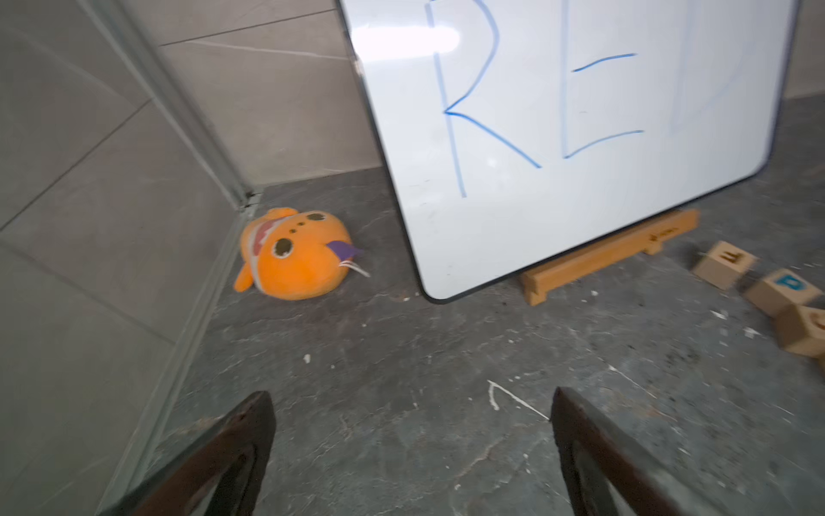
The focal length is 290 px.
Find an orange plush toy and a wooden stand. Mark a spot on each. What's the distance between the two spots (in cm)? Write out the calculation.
Orange plush toy: pixel (299, 251), depth ≈ 31.4 cm
Wooden stand: pixel (646, 237), depth ≈ 29.6 cm
Difference across the image ≈ 36.3 cm
Depth difference = 31.4 − 29.6 = 1.8 cm
Total distance = √(difference across the image² + depth difference²) = √(36.3² + 1.8²) = 36.3 cm
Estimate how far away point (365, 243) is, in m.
0.426
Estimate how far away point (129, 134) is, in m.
0.390
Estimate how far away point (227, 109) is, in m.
0.489
